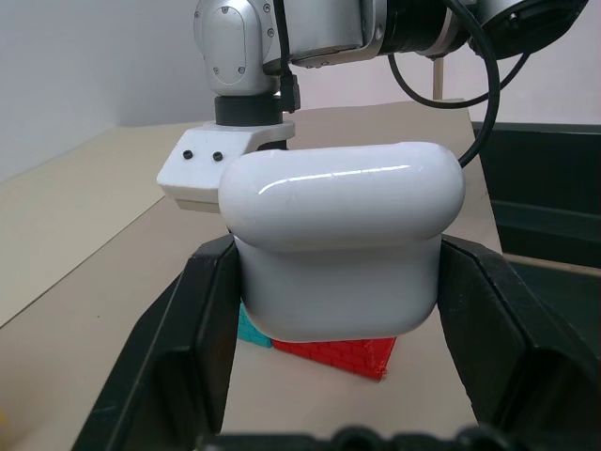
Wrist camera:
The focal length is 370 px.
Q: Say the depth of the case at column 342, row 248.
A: The camera is 0.081m from the case at column 342, row 248.
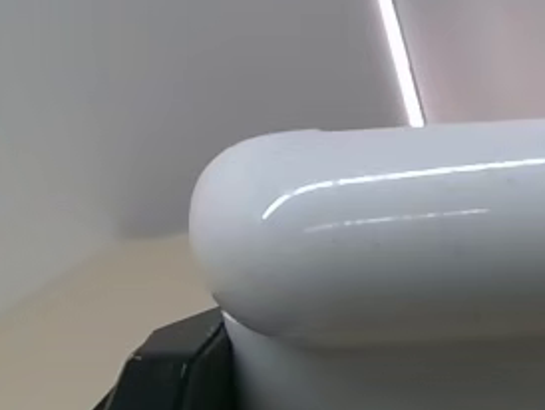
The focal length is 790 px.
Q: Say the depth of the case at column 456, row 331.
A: The camera is 0.075m from the case at column 456, row 331.
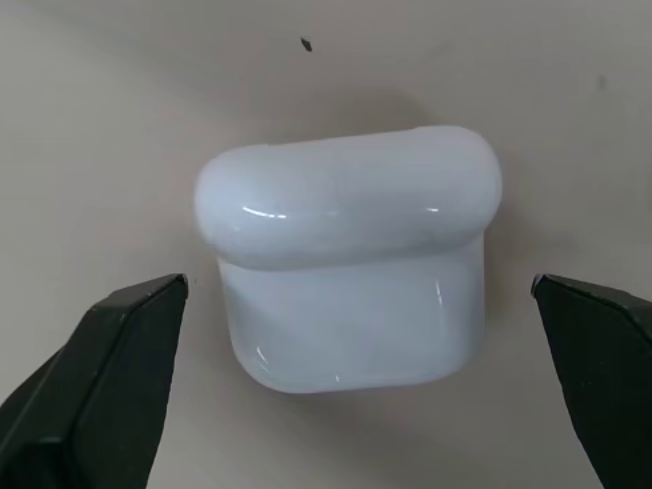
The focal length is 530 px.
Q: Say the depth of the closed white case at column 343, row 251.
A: The camera is 0.088m from the closed white case at column 343, row 251.
